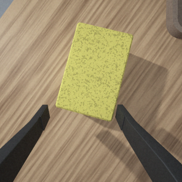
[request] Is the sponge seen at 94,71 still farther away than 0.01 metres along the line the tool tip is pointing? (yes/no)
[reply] yes
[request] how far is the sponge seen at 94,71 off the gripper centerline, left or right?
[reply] right: 0.6 inches
